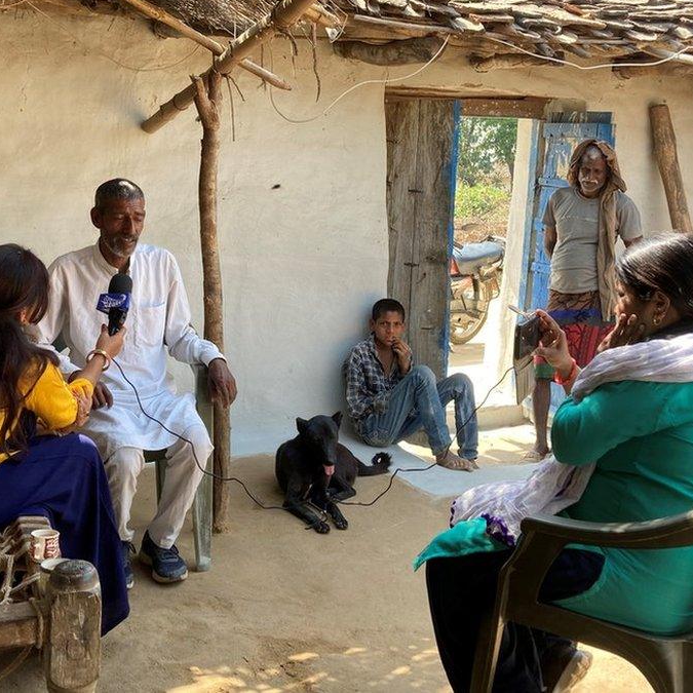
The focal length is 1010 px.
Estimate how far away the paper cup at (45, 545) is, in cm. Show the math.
Opposite edges: (41, 528), (41, 562)
True size ≈ 9.8 cm
Size in the image = 562 - 528 = 34 px
Depth = focal length · true size / size in the image = 1010 · 9.8 / 34 = 291.1 cm
